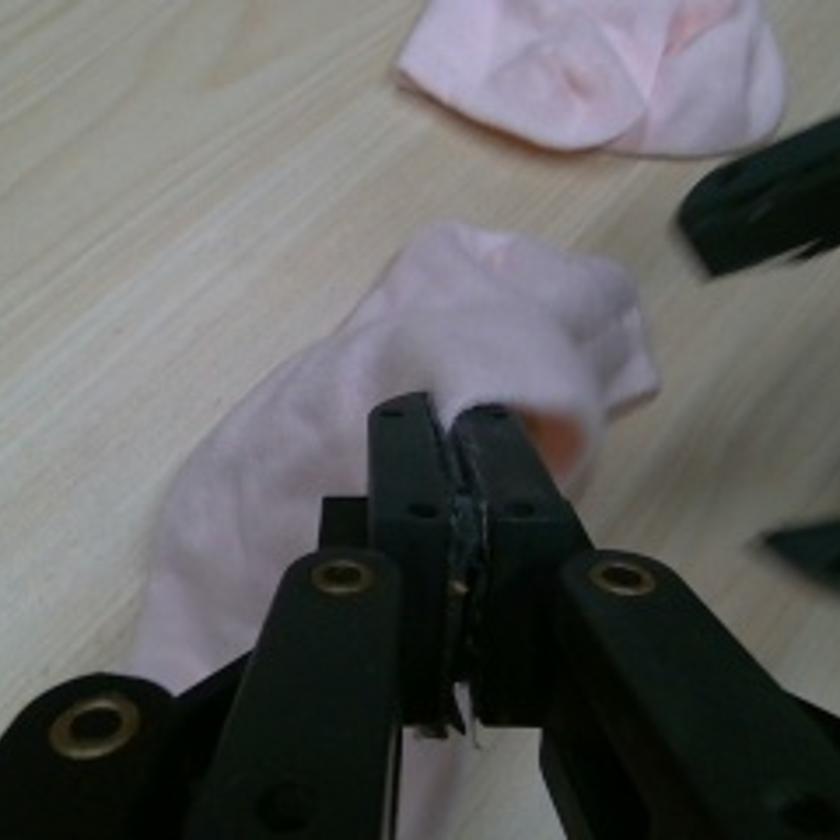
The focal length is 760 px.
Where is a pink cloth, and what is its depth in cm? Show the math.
Pixel: (645, 78)
Endpoints: (404, 78), (782, 78)
Span in pixels = 782 - 404 = 378 px
Physical span ~ 11.2 cm
Distance = focal length * physical span / span in pixels = 760 * 11.2 / 378 = 22.5 cm
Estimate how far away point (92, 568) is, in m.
0.16
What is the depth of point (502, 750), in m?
0.15
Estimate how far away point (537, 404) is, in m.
0.12
